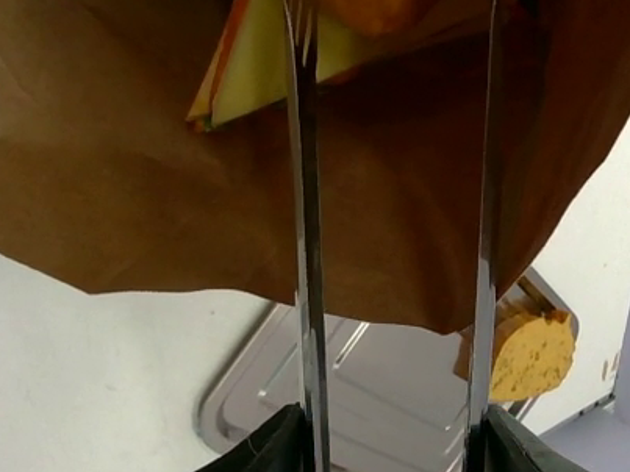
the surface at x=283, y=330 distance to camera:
43.6 cm
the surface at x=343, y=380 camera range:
48.1 cm
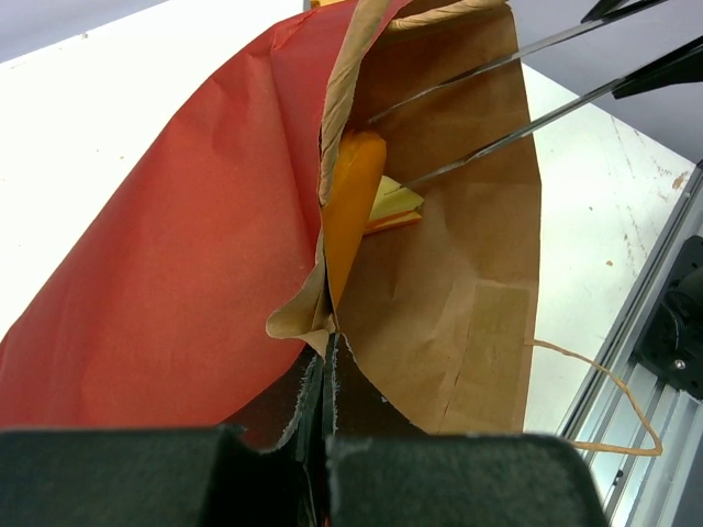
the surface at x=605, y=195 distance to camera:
52.3 cm
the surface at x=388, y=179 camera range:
31.9 cm
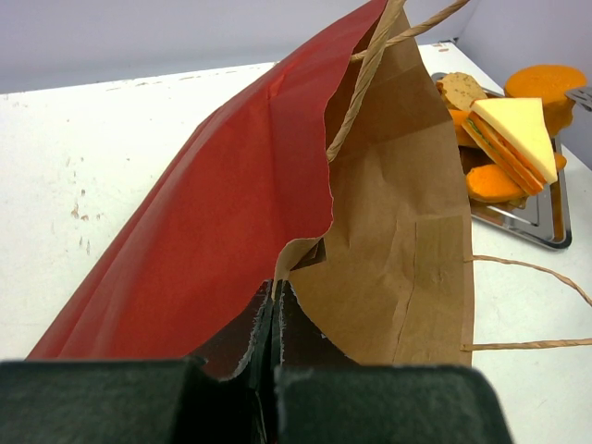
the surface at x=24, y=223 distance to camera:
39.4 cm
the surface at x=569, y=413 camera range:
38.3 cm
